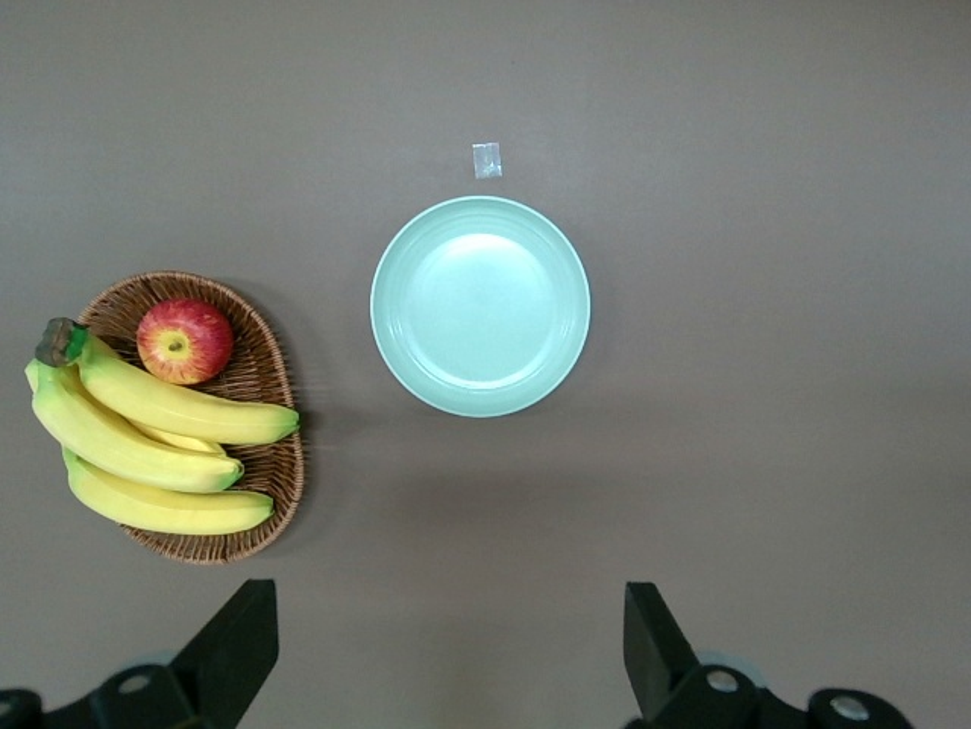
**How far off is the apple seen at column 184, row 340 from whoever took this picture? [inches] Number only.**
19.5

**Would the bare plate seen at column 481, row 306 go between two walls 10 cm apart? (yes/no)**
no

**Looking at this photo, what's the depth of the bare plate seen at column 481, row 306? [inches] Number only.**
21.5

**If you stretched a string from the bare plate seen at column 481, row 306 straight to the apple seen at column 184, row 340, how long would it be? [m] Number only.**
0.259

